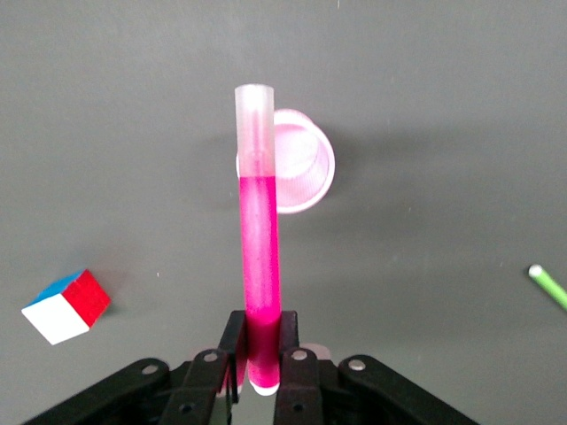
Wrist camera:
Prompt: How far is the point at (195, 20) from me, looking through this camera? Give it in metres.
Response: Its depth is about 0.357 m.

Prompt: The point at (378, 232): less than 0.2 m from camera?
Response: no

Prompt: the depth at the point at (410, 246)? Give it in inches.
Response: Looks like 18.0 in.

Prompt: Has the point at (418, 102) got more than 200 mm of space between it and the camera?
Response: yes

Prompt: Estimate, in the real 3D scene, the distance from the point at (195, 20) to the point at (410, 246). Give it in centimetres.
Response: That's roughly 37.2 cm.

